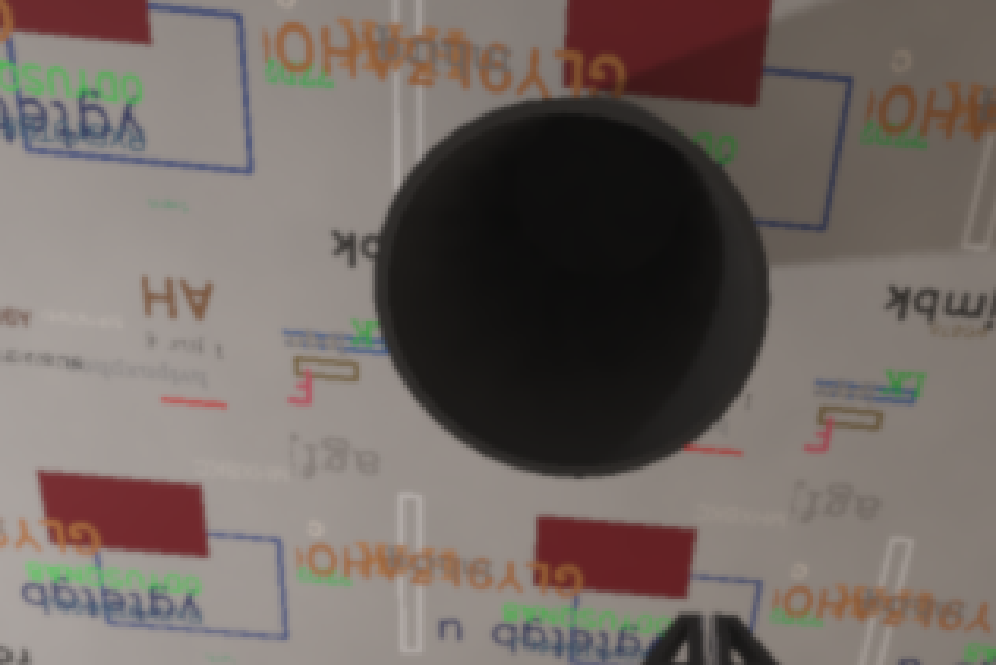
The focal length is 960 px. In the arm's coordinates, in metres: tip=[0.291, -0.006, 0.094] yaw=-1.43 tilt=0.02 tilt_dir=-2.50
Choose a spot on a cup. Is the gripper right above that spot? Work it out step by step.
Cup: at (572, 288)
Spot straight below the gripper: (680, 298)
Error right in the image ≈ -0.035 m
Error up in the image ≈ 0.008 m
Image right, in the arm's axes = (cos(yaw), sin(yaw)) = (cos(-1.43), sin(-1.43)) = (0.140, -0.990)
Image up, in the arm's axes = (-sin(yaw), cos(yaw)) = (0.990, 0.140)
Move = error right × image right + error up × image up = -0.035 × (0.140, -0.990) + 0.008 × (0.990, 0.140) = (0.003, 0.036) m
Target = tip + move = (0.291, -0.006) + (0.003, 0.036) = (0.294, 0.030) m
Length of the move = √(0.003² + 0.036²) = 0.036 m
Lined up (within 0.02 m)? 0.036 ≥ 0.02, so no
